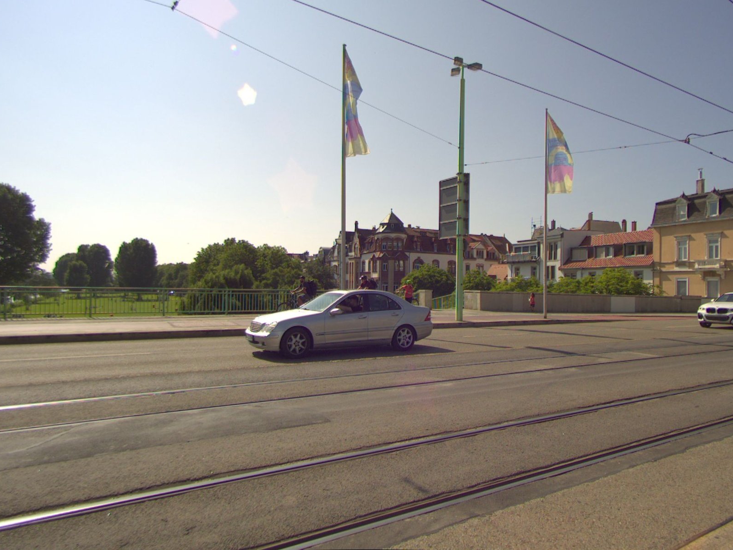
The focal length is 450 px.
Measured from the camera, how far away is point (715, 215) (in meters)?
41.5

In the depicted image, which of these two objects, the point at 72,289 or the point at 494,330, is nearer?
the point at 494,330

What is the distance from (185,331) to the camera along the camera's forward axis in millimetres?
13274

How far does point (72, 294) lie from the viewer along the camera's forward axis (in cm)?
1621

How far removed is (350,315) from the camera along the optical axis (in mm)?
9961

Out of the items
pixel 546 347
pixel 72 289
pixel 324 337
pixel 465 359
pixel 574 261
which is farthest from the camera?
pixel 574 261

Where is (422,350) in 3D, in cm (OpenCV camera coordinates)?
(116, 151, 936)

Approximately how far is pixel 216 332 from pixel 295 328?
203 inches

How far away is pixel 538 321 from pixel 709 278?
110 feet

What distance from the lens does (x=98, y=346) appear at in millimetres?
10306

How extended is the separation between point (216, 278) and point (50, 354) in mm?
31382

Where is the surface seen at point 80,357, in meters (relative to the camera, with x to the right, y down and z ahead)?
(-5.42, 1.50, 8.63)

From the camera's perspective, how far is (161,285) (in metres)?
17.8

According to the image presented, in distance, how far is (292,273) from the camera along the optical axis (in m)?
67.2

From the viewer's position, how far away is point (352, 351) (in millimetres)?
9955

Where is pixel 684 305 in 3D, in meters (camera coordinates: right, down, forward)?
(24.27, 2.20, 34.12)

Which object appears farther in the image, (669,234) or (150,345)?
(669,234)

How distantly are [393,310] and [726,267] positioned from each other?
44.1 meters

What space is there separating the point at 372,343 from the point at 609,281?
32861 millimetres

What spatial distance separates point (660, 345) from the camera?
11198 mm

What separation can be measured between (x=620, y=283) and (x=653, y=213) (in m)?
15.8

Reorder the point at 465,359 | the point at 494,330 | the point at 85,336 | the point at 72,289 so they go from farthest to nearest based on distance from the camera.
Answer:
the point at 72,289 > the point at 494,330 > the point at 85,336 > the point at 465,359
